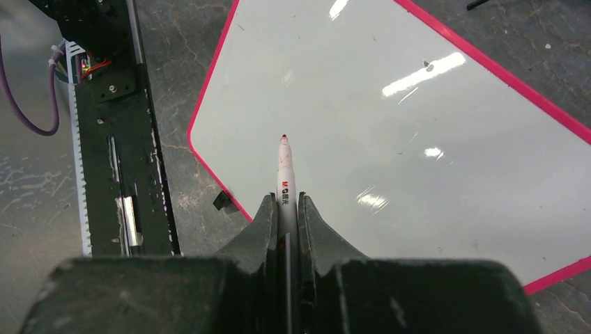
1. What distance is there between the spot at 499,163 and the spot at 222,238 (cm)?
Close to 31.5 cm.
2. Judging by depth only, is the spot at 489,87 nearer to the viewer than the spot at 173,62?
Yes.
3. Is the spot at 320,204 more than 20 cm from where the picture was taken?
Yes.
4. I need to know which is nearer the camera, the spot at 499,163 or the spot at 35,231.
The spot at 499,163, it seems.
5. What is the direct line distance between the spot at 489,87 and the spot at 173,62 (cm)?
It's about 43.3 cm.
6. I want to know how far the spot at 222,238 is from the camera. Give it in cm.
Estimated at 39.3 cm.
